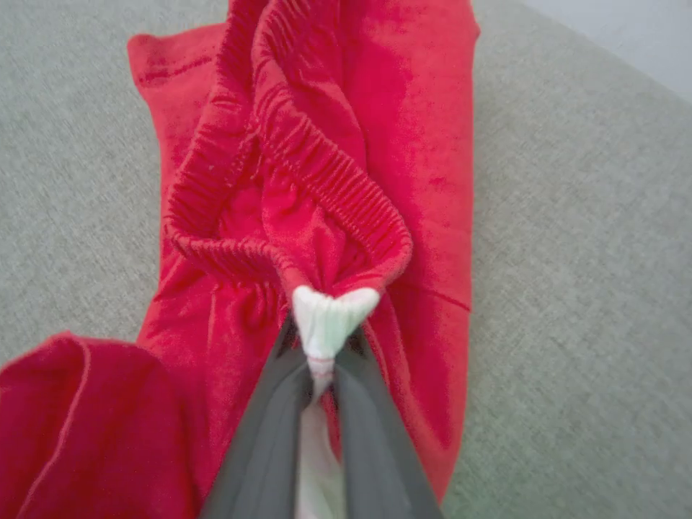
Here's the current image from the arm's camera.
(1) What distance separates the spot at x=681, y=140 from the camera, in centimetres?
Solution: 19.2 centimetres
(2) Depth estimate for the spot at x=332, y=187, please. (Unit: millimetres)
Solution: 109 millimetres
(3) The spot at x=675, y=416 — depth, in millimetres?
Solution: 123 millimetres
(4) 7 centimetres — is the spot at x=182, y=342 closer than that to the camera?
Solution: no
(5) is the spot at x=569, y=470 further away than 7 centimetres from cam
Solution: yes
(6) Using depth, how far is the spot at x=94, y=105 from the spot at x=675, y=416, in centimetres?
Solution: 27.0 centimetres
